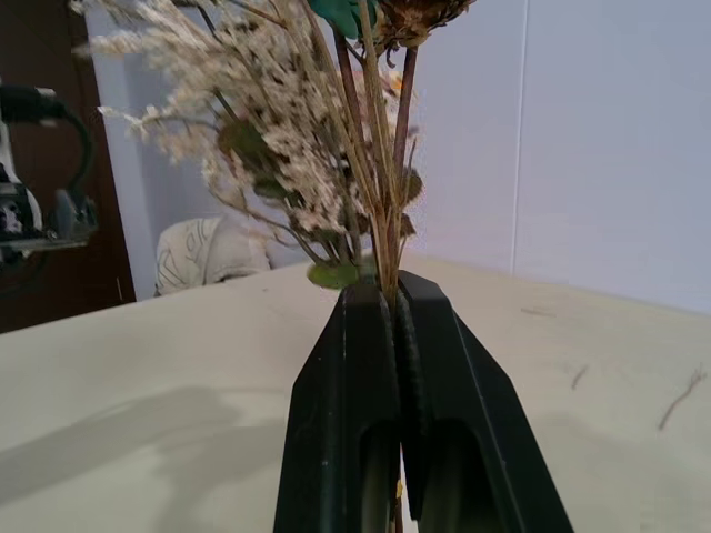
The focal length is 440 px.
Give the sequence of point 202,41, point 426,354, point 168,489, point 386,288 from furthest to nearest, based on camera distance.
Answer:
point 168,489 → point 202,41 → point 386,288 → point 426,354

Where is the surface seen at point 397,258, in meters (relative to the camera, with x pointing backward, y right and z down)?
(-0.090, 0.010, -0.001)

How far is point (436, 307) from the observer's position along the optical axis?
7.6 centimetres

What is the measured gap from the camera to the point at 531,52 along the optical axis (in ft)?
2.18

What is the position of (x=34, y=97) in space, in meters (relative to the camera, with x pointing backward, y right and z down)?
(-0.247, -0.179, -0.095)

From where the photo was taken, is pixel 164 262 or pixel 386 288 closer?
pixel 386 288

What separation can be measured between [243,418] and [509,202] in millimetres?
568

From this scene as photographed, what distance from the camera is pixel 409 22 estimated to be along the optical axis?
10.3cm

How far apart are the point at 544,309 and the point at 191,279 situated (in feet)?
2.87

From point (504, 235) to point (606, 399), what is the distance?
41.4 centimetres

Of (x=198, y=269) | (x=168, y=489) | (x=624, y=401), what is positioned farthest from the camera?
(x=198, y=269)

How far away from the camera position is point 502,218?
0.76 meters

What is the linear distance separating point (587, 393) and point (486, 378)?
0.40 metres

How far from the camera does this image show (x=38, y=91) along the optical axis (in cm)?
24.9

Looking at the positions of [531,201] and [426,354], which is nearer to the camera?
[426,354]

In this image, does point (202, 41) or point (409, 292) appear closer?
point (409, 292)

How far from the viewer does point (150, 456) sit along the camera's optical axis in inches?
13.39

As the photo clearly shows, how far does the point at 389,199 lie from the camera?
0.297 ft

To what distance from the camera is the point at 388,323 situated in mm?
74

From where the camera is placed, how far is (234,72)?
16.1cm

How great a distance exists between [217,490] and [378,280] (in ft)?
0.93

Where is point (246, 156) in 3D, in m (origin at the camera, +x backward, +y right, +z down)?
(-0.182, -0.043, -0.045)

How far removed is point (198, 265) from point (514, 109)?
834 millimetres
